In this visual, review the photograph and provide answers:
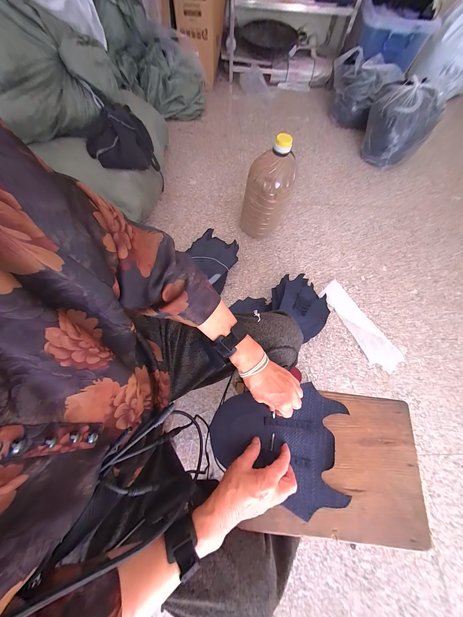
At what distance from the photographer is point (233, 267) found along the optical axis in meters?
0.935

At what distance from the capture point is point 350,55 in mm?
1070

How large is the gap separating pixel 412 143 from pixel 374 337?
41.34 inches

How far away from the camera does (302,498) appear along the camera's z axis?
340 mm

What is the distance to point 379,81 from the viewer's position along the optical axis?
3.502ft

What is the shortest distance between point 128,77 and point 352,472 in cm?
194.3

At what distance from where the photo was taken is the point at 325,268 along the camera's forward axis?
955 millimetres

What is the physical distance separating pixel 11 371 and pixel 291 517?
0.443 m

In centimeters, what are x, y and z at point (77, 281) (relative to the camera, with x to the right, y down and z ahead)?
(-13.0, -2.3, 16.9)

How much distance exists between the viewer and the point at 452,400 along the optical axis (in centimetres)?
78.8

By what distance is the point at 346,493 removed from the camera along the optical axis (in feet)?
1.145

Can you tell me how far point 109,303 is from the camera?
19.9 centimetres

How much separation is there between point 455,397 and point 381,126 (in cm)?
130.5

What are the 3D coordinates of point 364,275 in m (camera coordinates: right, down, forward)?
(0.630, -0.156, 0.949)

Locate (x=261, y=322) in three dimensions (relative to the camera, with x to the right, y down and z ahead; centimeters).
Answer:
(5.9, 2.7, 39.4)

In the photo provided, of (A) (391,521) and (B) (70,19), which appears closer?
(A) (391,521)

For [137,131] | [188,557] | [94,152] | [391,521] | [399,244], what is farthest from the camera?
[399,244]

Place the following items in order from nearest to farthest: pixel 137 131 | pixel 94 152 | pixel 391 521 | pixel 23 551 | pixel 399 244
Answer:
pixel 23 551 → pixel 391 521 → pixel 94 152 → pixel 137 131 → pixel 399 244

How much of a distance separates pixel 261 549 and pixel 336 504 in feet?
0.462

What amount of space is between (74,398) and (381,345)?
101.2 centimetres

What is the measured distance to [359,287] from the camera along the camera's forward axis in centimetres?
93.2

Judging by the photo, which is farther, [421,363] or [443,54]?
[443,54]

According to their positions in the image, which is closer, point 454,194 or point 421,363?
point 421,363
